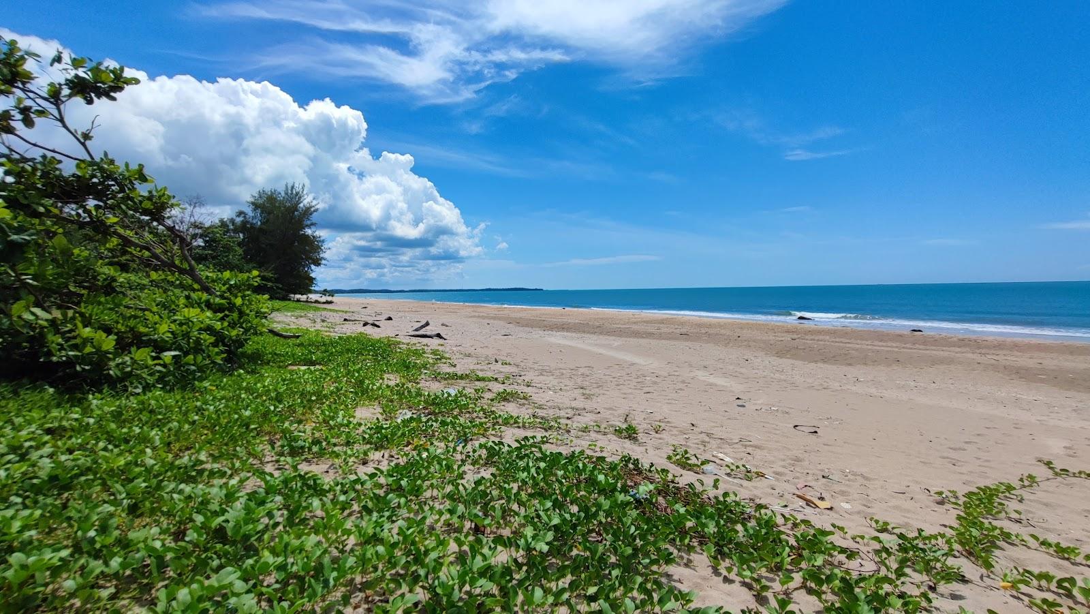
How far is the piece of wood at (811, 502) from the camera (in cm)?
462.9
